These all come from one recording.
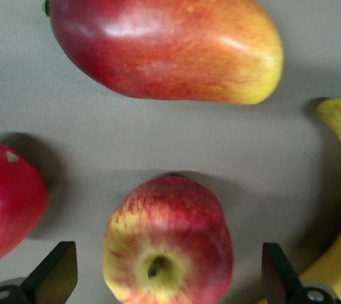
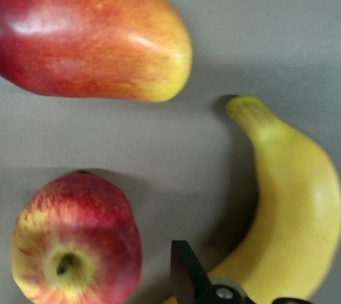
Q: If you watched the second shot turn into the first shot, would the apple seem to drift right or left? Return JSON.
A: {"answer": "right"}
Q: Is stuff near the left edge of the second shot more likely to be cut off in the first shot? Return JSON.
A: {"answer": "no"}
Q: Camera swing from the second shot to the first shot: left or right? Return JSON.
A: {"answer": "left"}
